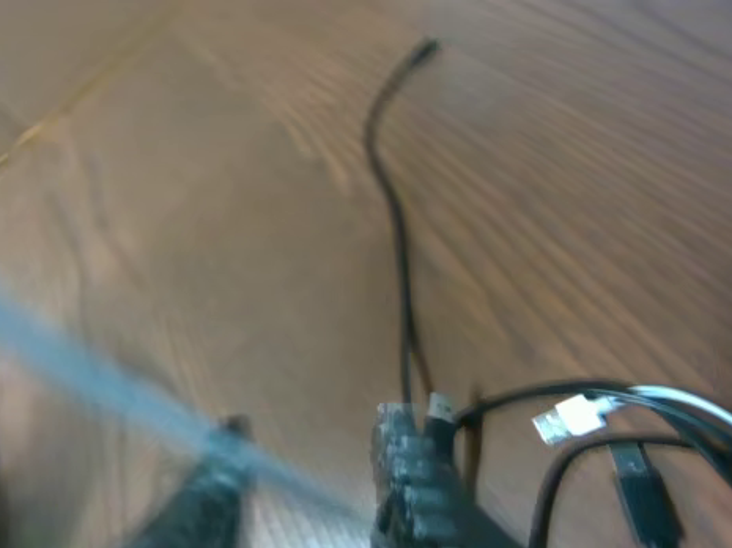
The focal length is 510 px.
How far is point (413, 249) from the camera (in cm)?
32.8
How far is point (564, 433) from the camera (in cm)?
23.8
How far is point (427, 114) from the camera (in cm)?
37.8
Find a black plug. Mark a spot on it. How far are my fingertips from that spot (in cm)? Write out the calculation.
Where the fingertips would meet: pixel (304, 469), depth ~ 9.5 cm
Black plug: pixel (650, 514), depth ~ 20.7 cm
Ahead = object depth - fingertip depth = 20.7 - 9.5 = 11.2 cm
Right of the fingertips ~ 14.1 cm
Down from the fingertips ~ 6.0 cm
Straight-line distance = sqrt(ahead**2 + right**2 + down**2) = sqrt(11.2**2 + 14.1**2 + 6.0**2) = 19.0 cm
